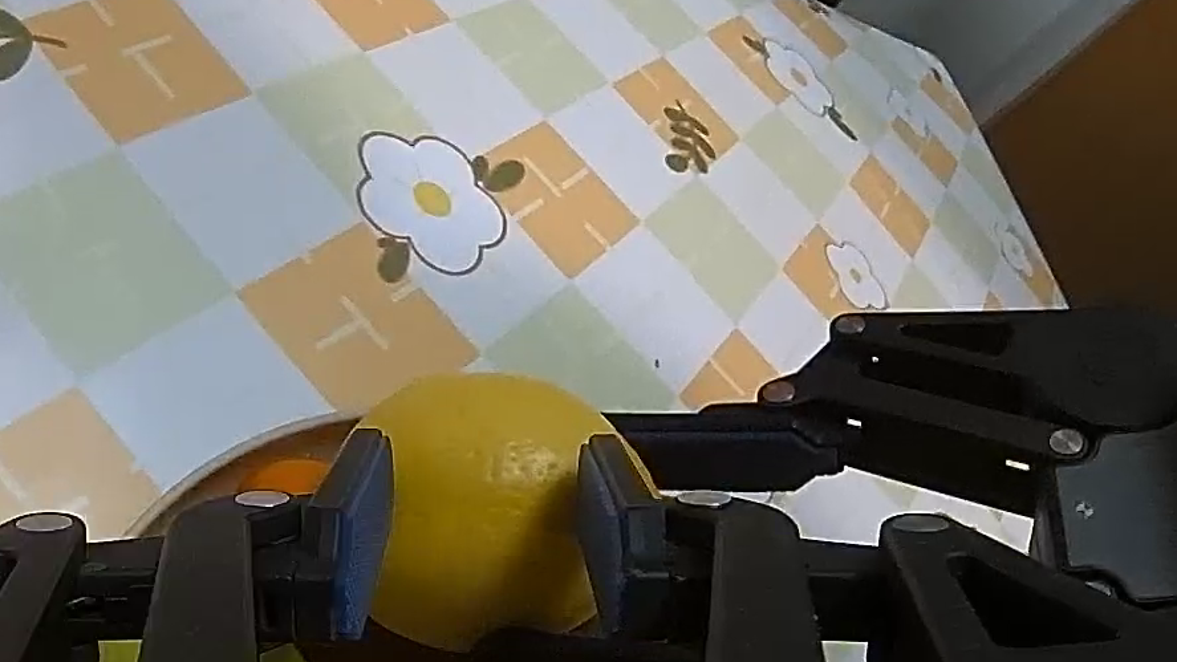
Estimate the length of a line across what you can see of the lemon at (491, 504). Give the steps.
True size ≈ 4.6 cm
Opposite edges: (484, 375), (498, 628)
Size in pixels = √((498 − 484)² + (628 − 375)²) = 253 px
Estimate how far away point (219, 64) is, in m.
0.312
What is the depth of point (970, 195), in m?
0.596
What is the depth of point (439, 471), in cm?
16.8
